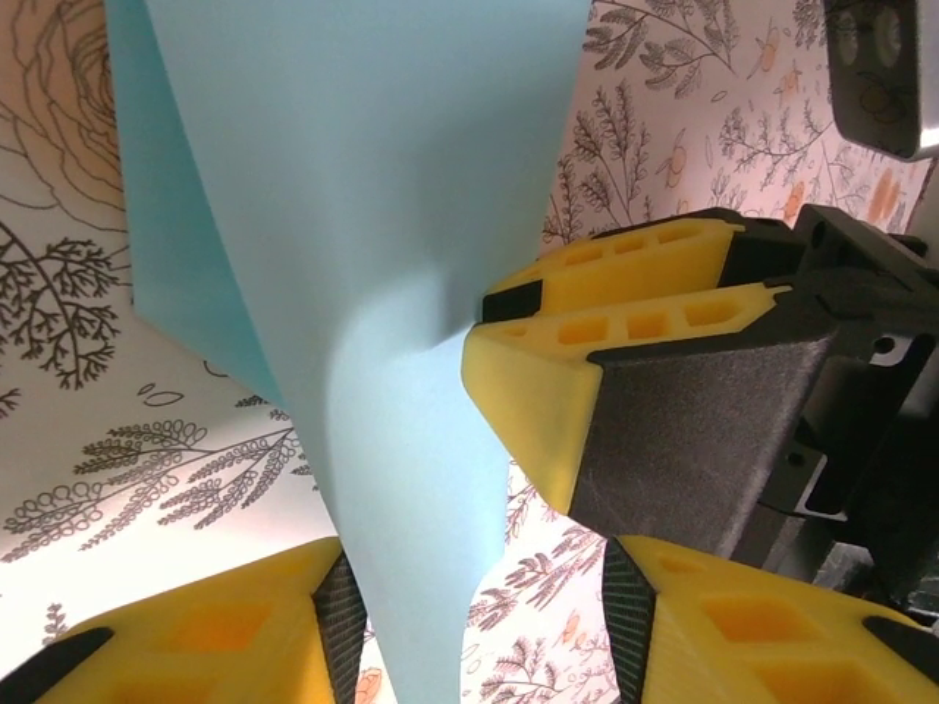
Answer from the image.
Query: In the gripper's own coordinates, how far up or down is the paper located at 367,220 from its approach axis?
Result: Up: 4.6 centimeters
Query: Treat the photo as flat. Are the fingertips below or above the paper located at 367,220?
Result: Below
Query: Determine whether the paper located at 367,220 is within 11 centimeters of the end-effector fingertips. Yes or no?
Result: Yes
